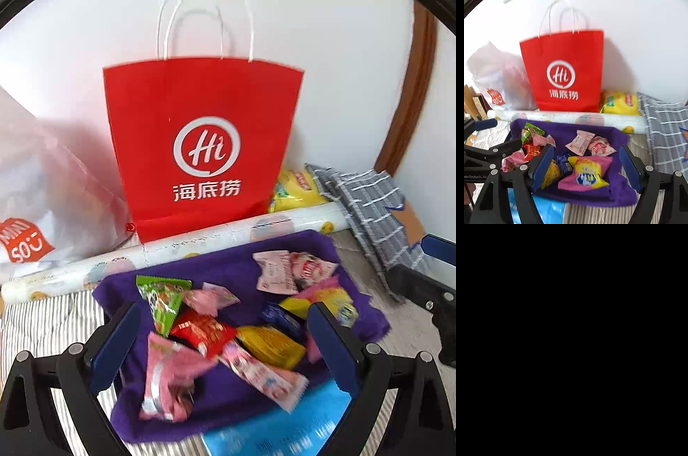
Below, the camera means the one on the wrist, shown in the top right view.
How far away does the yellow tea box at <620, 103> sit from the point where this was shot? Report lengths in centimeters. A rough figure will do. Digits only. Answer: 35
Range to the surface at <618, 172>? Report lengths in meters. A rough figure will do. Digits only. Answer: 0.20
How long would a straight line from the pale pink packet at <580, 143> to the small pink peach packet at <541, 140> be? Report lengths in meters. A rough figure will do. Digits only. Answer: 0.10
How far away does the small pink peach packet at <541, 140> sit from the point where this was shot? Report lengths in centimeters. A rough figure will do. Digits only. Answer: 28
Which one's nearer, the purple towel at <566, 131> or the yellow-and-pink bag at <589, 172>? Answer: yellow-and-pink bag
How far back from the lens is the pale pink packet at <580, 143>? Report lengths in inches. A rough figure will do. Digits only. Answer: 11
